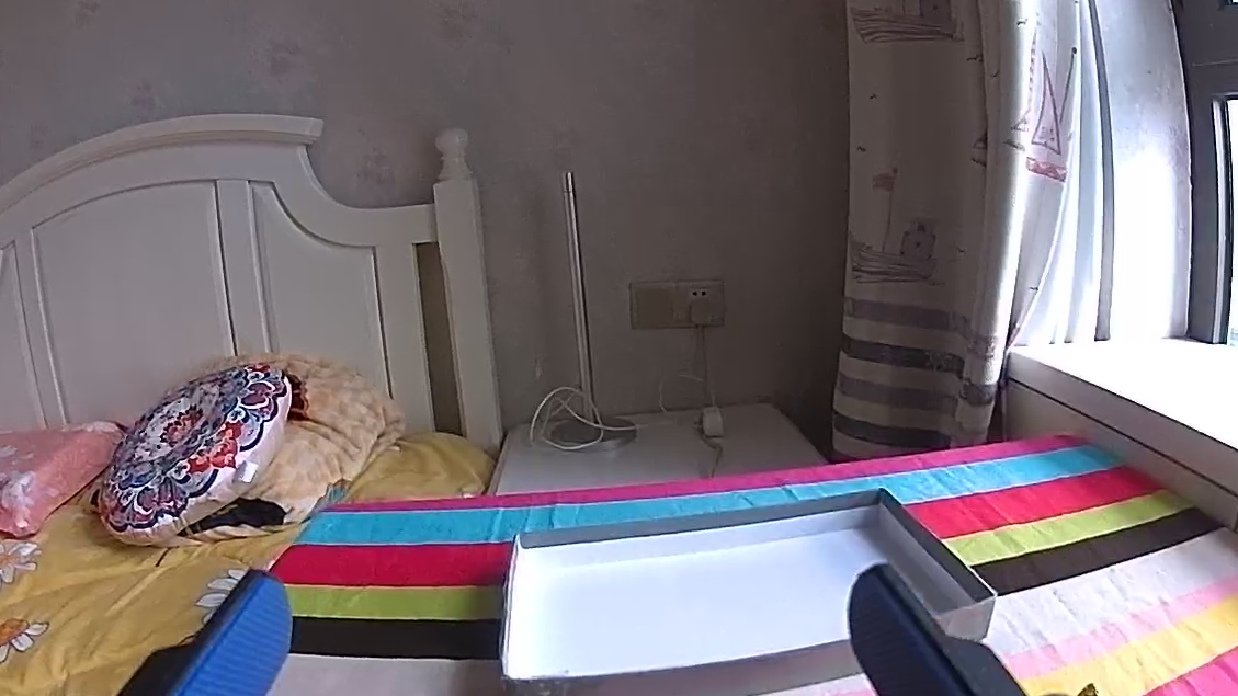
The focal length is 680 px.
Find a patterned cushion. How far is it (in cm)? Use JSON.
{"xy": [191, 457], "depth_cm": 86.0}
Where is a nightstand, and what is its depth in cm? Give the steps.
Location: (667, 452)
Opposite edges: (498, 460), (802, 436)
Span in pixels = √((802 - 498)² + (460 - 436)²) = 305 px
True span ≈ 51.7 cm
Depth = focal length × true span / span in pixels = 680 × 51.7 / 305 = 115.3 cm
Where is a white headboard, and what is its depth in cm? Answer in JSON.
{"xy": [155, 249], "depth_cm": 119.2}
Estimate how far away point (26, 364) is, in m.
1.261
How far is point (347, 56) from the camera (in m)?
1.135
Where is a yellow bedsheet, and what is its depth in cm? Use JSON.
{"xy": [52, 615], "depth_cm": 67.9}
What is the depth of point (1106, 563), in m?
0.379
